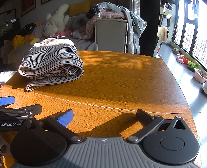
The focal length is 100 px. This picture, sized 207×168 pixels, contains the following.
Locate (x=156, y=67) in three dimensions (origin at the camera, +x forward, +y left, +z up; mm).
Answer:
(280, -167, 66)

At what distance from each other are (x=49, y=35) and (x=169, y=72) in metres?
1.516

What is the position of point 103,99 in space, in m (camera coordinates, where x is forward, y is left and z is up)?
(0.182, 0.002, -0.022)

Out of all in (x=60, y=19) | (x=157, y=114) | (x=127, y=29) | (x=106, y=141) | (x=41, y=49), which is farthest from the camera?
(x=60, y=19)

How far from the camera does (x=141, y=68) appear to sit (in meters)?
0.274

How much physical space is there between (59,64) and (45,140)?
0.568ft

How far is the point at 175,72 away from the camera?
1330 millimetres

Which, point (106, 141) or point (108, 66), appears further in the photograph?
point (108, 66)

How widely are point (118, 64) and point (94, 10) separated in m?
0.588

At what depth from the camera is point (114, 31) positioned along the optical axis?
62.1 centimetres

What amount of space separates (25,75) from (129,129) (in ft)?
0.797

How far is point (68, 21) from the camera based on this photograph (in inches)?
41.59

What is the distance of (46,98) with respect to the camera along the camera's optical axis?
18.1 cm

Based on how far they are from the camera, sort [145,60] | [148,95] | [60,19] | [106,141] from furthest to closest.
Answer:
[60,19]
[145,60]
[148,95]
[106,141]

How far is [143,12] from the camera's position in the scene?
2.571ft

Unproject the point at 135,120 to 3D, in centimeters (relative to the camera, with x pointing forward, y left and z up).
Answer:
(14.7, -5.0, -5.3)

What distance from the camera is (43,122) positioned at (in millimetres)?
75

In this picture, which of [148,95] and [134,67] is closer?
[148,95]

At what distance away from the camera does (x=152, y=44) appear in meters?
1.055

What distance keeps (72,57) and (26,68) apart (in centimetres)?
11.7

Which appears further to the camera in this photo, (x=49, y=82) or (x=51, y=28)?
(x=51, y=28)

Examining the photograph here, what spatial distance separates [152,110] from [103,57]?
240mm

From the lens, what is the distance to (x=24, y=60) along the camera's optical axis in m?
0.167
